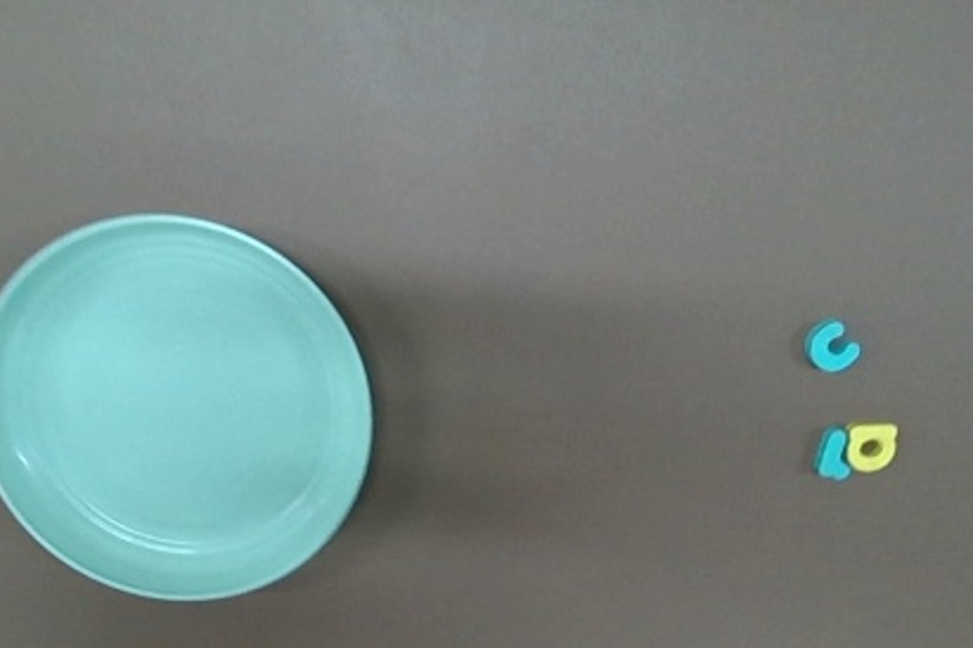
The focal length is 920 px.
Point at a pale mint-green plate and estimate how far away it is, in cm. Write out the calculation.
Position in the image: (174, 393)
Edge pixels: (171, 216), (171, 597)
Size in the image = 597 - 216 = 381 px
Real size ≈ 19.5 cm
Depth = focal length · real size / size in the image = 920 · 19.5 / 381 = 47.1 cm
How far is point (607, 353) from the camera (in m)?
0.464
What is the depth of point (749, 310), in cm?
45.6
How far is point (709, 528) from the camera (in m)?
0.491
